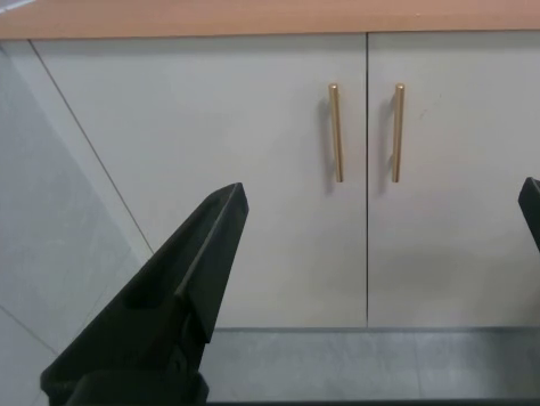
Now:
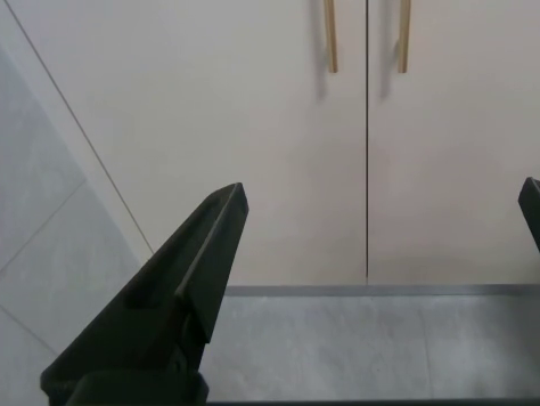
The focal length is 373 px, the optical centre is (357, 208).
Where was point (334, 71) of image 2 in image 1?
[340, 180]
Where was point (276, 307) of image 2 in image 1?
[286, 342]
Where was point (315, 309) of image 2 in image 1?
[320, 344]
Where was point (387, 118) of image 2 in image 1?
[384, 209]
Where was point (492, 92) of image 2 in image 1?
[470, 191]
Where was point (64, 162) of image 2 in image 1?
[111, 237]
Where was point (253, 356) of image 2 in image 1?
[267, 387]
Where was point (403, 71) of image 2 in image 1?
[396, 181]
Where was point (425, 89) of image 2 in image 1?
[414, 190]
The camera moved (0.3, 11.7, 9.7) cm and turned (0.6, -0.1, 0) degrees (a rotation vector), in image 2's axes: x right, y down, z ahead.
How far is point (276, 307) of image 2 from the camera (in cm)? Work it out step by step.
Same point in image 1: (286, 342)
Lens distortion: small
Without the rotation = (286, 342) rotated by (-0.6, 0.1, 0) degrees = (286, 346)
Disparity in y = 346 - 307 = 39 px
Pixels from centre = 346 - 208 = 138 px
Depth = (focal length * move down - pixels from centre * move ahead) / disparity = (373 * 11.7 - 138 * 9.7) / 39 = (4364.1 - 1338.6) / 39 = 3025.5 / 39 = 77.6 cm
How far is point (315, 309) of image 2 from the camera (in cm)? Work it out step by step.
Same point in image 1: (320, 344)
Lens distortion: small
Without the rotation = (320, 344) rotated by (-0.6, 0.1, 0) degrees = (321, 348)
Disparity in y = 348 - 309 = 39 px
Pixels from centre = 348 - 208 = 140 px
Depth = (focal length * move down - pixels from centre * move ahead) / disparity = (373 * 11.7 - 140 * 9.7) / 39 = (4364.1 - 1358) / 39 = 3006.1 / 39 = 77.1 cm
